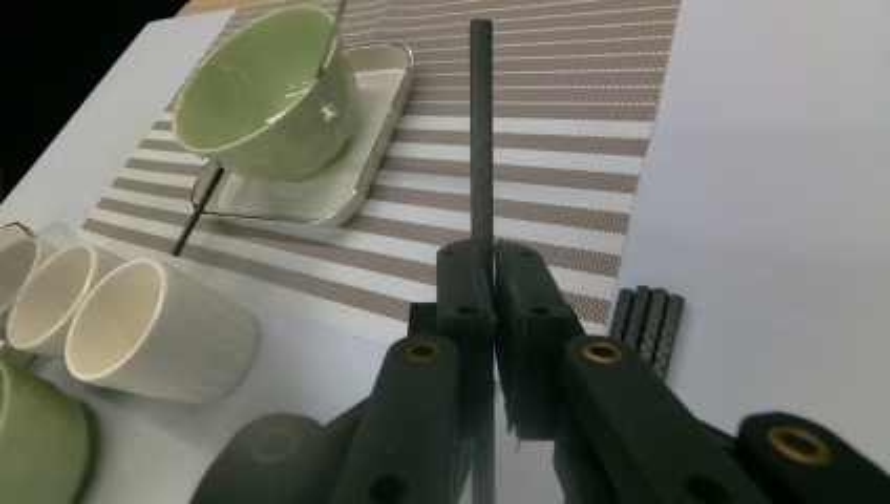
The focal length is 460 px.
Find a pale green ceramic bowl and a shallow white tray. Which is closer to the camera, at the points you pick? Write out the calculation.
Pale green ceramic bowl: at (301, 118), depth ≈ 25.3 cm
Shallow white tray: at (315, 200), depth ≈ 29.9 cm
Comparison: 25.3 < 29.9
Answer: pale green ceramic bowl
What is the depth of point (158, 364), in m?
0.212
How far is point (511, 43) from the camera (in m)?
0.305
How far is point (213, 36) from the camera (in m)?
0.491
